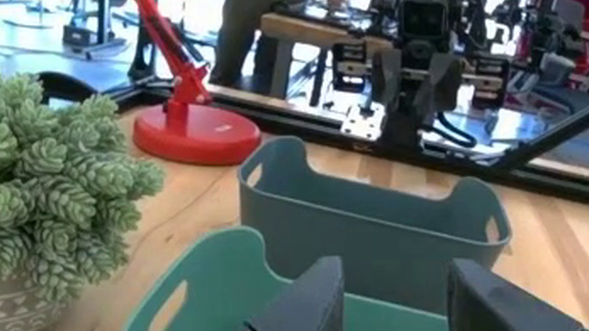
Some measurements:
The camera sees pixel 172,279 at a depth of 26.1 centimetres.
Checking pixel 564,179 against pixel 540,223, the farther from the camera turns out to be pixel 564,179.
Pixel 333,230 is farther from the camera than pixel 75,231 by 8.0 centimetres.
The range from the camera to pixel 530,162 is 80.6 centimetres.
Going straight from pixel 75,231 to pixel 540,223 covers 54.5 centimetres.
